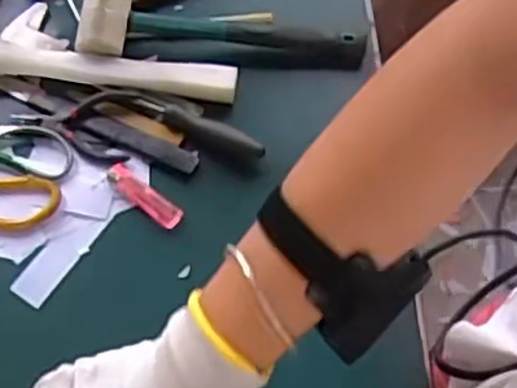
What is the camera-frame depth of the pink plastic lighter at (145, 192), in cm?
70.4
